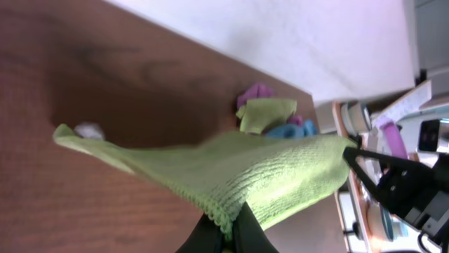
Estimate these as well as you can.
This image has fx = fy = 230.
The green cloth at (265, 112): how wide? 0.073 meters
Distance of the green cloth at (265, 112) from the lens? 0.529 meters
